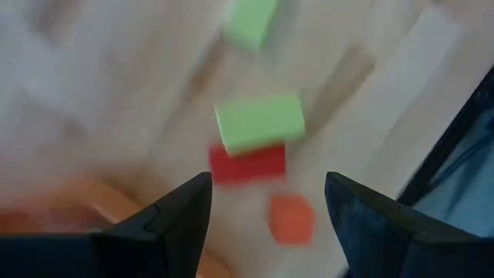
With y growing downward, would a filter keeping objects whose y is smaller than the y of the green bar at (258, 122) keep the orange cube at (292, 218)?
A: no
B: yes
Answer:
A
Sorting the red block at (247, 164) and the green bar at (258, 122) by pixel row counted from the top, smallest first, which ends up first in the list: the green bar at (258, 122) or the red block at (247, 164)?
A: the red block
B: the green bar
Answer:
B
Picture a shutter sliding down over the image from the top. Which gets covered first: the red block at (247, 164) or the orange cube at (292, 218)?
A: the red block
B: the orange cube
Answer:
A
